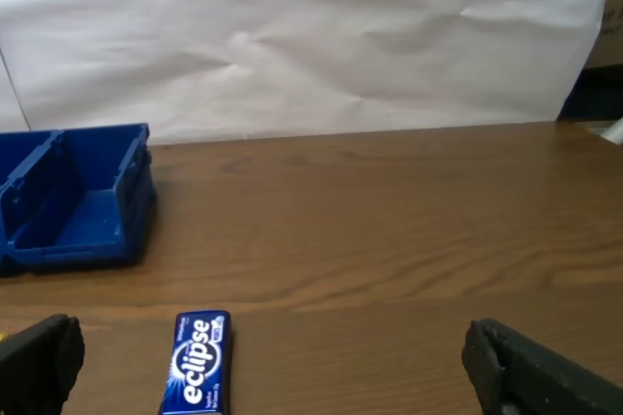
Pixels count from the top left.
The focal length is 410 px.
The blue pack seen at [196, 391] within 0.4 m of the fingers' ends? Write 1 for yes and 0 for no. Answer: 1
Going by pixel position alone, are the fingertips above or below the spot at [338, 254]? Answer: below
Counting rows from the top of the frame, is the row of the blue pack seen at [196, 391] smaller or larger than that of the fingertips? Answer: larger
